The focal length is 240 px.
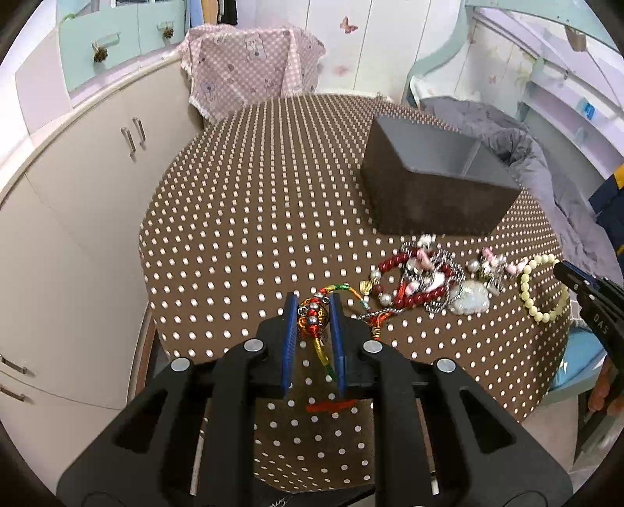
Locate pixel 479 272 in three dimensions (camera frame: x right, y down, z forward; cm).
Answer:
(14.9, 2.7, 17.7)

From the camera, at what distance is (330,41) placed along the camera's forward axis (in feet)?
3.88

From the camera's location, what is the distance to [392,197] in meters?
0.17

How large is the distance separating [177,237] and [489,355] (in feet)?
0.87

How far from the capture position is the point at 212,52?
0.71 meters

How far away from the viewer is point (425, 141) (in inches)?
8.79

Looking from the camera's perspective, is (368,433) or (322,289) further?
(322,289)

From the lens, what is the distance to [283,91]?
0.83 meters

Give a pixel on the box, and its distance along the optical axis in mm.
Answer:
[437,203], 169 mm

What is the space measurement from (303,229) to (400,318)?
0.329 feet

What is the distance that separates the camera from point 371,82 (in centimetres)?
140.9

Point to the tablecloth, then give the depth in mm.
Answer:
(242, 218), 194 mm

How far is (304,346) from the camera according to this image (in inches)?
5.34

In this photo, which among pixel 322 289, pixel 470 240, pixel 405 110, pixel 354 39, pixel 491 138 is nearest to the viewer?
pixel 322 289

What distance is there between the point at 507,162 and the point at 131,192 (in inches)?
63.56

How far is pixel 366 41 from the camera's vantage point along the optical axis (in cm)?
116.4

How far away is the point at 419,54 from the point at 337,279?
1.83m

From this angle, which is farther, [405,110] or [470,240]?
[405,110]

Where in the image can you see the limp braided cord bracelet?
[314, 312]

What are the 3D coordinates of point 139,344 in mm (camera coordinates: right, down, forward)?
(-629, 372, 643)
